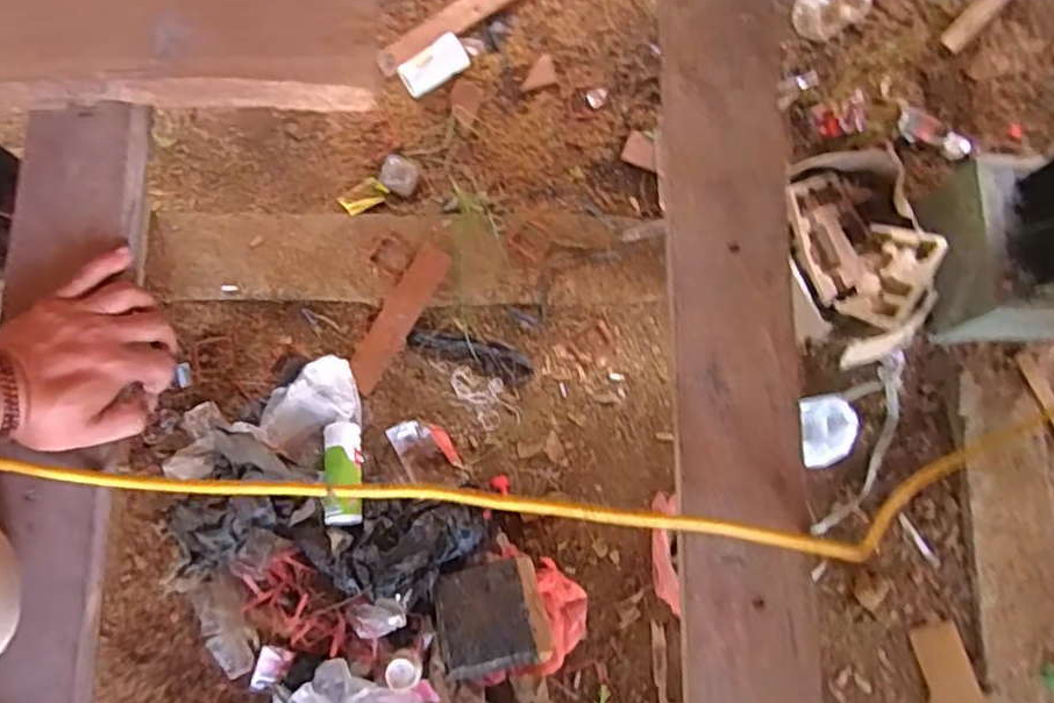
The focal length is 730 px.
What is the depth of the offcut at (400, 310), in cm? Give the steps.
Endpoints: (440, 247), (358, 387)
Real span ~ 32.5 cm
Span in pixels = sqrt((440 - 358)**2 + (387 - 247)**2) = 162 px
Depth = focal length * real span / span in pixels = 730 * 32.5 / 162 = 146.5 cm
